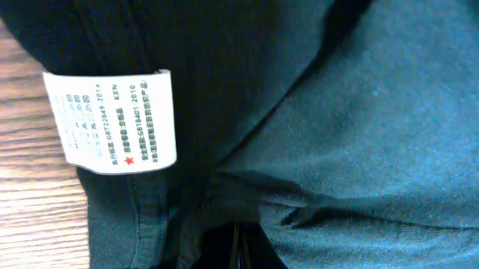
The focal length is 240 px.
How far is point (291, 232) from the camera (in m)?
0.097
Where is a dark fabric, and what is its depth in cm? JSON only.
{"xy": [328, 153], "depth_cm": 7.9}
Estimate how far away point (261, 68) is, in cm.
6.7
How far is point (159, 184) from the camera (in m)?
0.081
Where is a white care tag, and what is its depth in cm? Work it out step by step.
Location: (114, 109)
Opposite edges: (56, 124), (172, 121)
Span in pixels = √((172 - 56)² + (124 - 121)²) = 116 px
Physical span ≈ 3.0 cm
Distance from the camera = focal length × physical span / span in pixels = 240 × 3.0 / 116 = 6.2 cm
